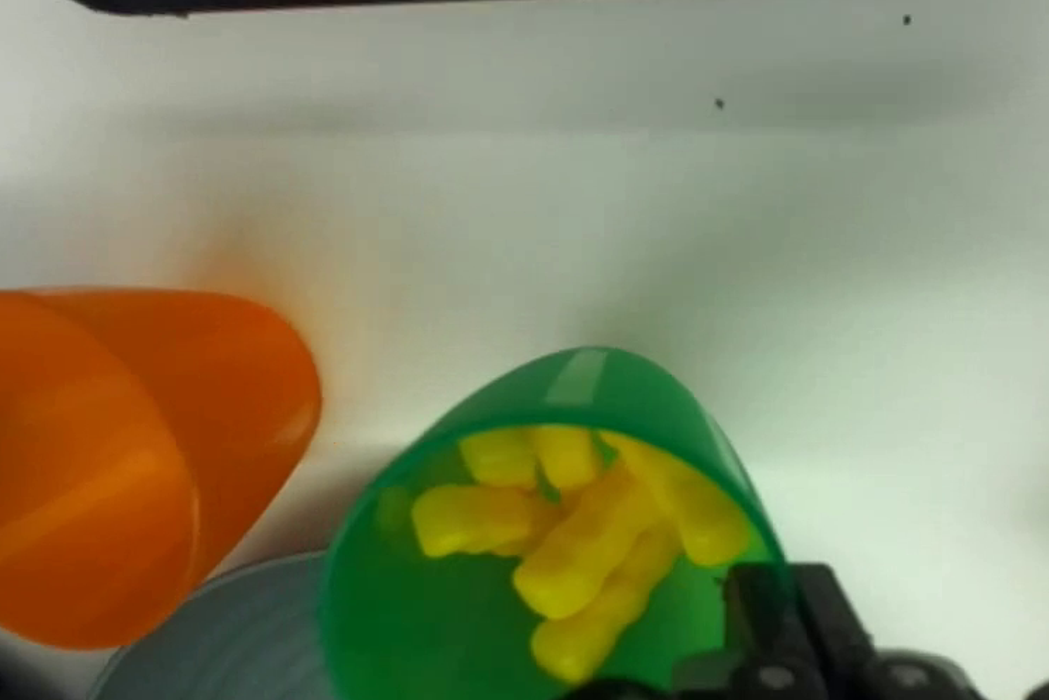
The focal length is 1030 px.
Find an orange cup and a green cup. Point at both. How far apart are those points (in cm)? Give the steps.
Orange cup: pixel (96, 416), depth: about 27.2 cm
Green cup: pixel (428, 620), depth: about 19.6 cm
Offset across the image: about 10.9 cm
Depth offset = 27.2 - 19.6 = 7.6 cm
Distance = sqrt(offset across the image^2 + depth offset^2) = sqrt(10.9^2 + 7.6^2) = 13.3 cm
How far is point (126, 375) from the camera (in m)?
0.20
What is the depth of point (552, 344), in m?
0.26
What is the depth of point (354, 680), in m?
0.18
